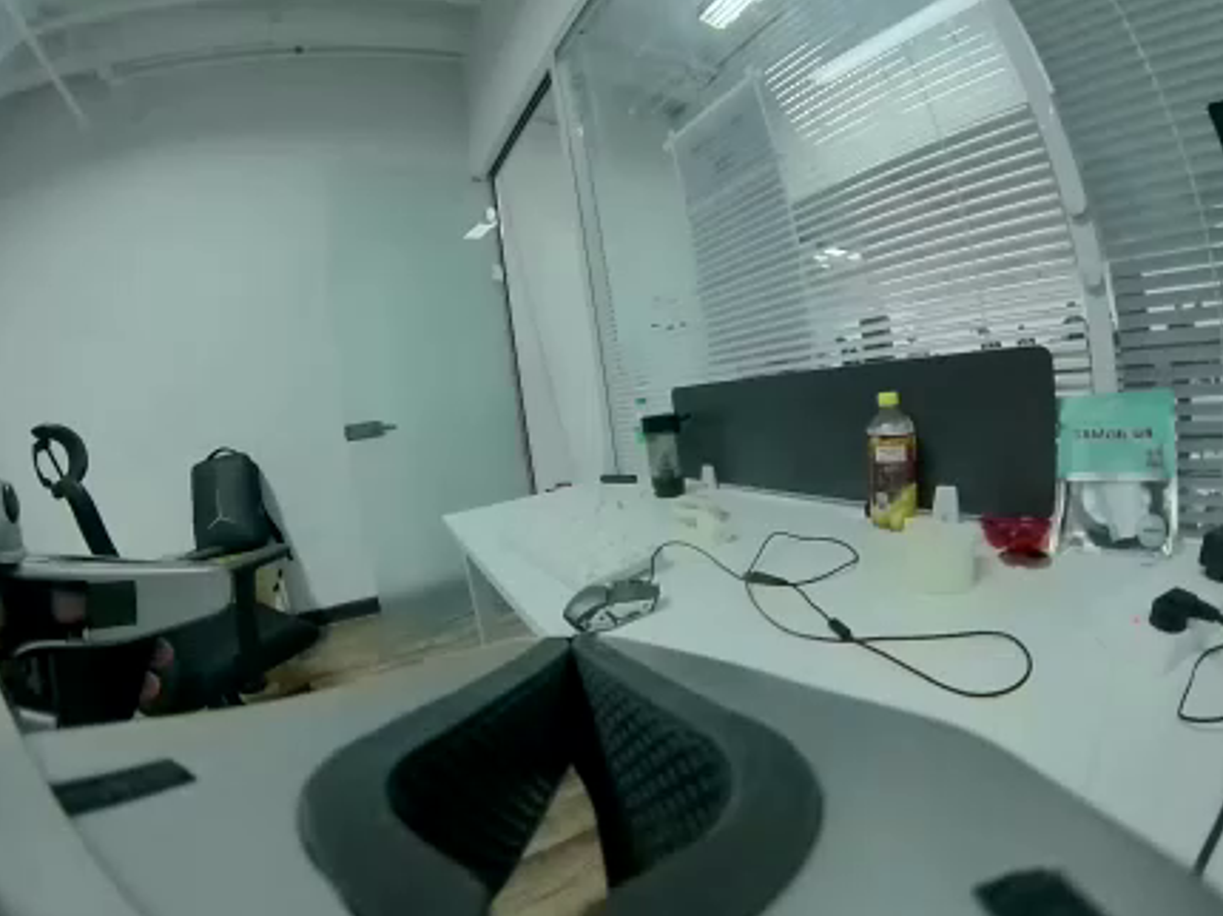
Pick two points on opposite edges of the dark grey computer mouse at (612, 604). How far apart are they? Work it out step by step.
Real span ≈ 11.0 cm
Edge pixels: (564, 614), (659, 595)
Span in pixels = √((659 - 564)² + (614 - 595)²) = 97 px
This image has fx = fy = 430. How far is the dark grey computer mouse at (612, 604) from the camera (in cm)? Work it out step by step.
Distance = focal length · real span / span in pixels = 430 · 11.0 / 97 = 48.8 cm
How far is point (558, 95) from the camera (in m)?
1.410
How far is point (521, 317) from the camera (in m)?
2.329
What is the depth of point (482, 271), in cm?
219.1
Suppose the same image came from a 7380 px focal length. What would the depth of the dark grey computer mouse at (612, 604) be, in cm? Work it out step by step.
Distance = focal length · real span / span in pixels = 7380 · 11.0 / 97 = 836.9 cm
